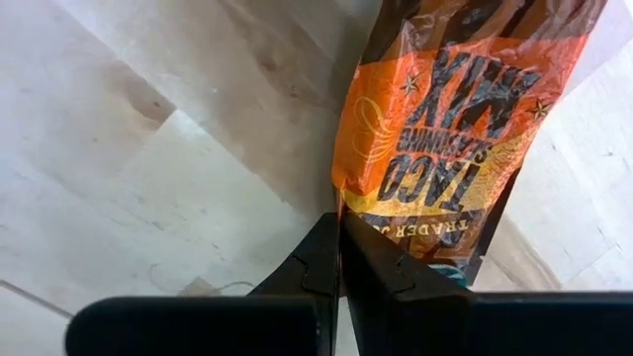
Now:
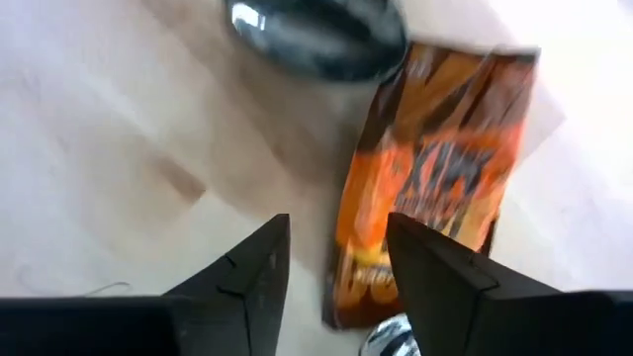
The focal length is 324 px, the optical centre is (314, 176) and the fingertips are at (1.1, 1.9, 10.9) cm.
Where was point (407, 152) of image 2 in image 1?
[425, 68]
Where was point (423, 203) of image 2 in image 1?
[436, 140]
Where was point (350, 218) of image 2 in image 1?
[347, 152]
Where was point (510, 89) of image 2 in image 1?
out of view
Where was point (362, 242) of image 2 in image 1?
[359, 186]
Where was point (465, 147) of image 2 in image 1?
[502, 67]
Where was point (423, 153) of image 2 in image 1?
[447, 71]
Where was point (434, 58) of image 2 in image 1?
out of view
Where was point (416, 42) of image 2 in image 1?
out of view
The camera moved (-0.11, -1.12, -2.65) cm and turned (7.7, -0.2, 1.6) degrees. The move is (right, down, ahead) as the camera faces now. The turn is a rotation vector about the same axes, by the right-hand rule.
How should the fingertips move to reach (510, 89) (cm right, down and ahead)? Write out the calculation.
Match in image 1: out of view, so can't triangulate
Depth ≈ 11.1 cm
Right of the camera = (x - centre x) · depth / focal length = (510 - 314) · 11.1 / 324 = 6.7 cm
Down from the camera = (y - centre y) · depth / focal length = (89 - 176) · 11.1 / 324 = -3.0 cm
Offset = (right, down, depth) - fingertips = (6.7, -3.0, 11.1) - (1.1, 1.9, 10.9) = (5.6, -4.9, 0.2) cm
If I closed now, would that point be between the fingertips? no
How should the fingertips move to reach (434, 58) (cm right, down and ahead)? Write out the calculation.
Match in image 1: out of view, so can't triangulate
Depth ≈ 11.0 cm
Right of the camera = (x - centre x) · depth / focal length = (434 - 314) · 11.0 / 324 = 4.1 cm
Down from the camera = (y - centre y) · depth / focal length = (58 - 176) · 11.0 / 324 = -4.0 cm
Offset = (right, down, depth) - fingertips = (4.1, -4.0, 11.0) - (1.1, 1.9, 10.9) = (3.0, -5.9, 0.1) cm
If I closed now, would that point be between the fingertips? no
